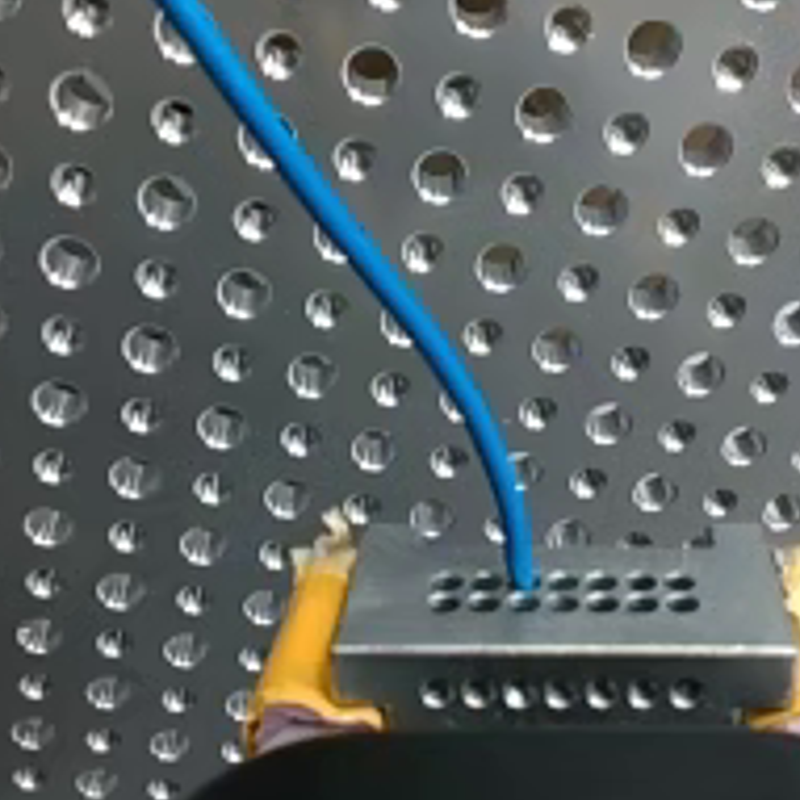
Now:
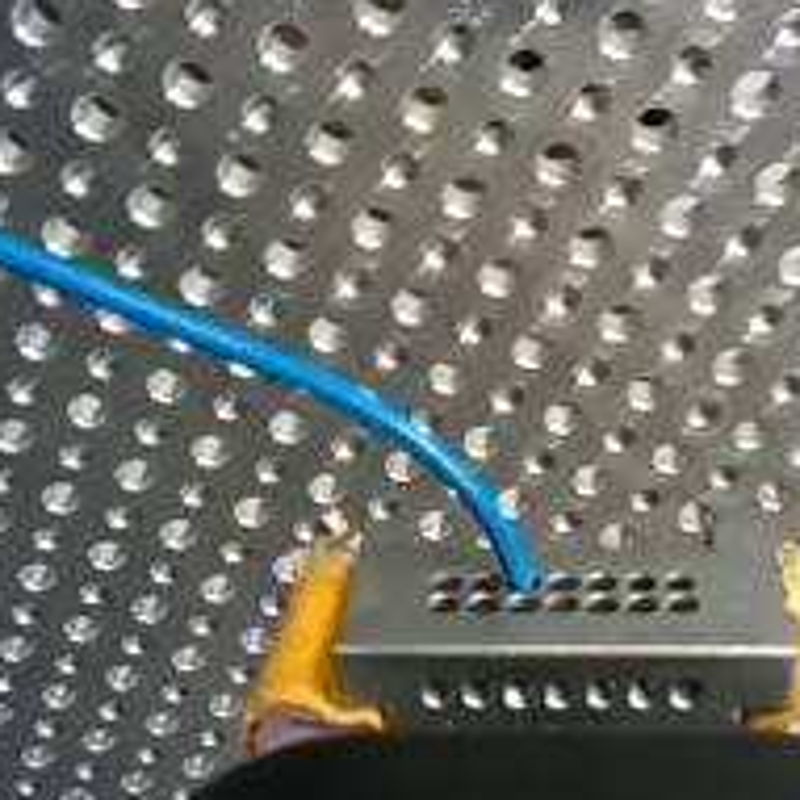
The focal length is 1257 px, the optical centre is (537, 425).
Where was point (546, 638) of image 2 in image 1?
moved
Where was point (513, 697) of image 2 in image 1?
moved
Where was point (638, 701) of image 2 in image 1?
moved
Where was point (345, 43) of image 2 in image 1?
out of view
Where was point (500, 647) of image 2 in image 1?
moved
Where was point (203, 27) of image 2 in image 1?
out of view
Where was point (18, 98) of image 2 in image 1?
out of view
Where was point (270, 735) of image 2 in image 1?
on the gripper
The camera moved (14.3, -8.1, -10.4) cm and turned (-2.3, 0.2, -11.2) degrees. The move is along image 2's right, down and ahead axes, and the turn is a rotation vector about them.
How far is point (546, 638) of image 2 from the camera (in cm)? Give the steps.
Match in image 1: it moved, so can't triangulate
Depth by eye ~ 11.1 cm
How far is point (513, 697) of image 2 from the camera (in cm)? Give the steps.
Match in image 1: it moved, so can't triangulate
Depth by eye ~ 11.2 cm
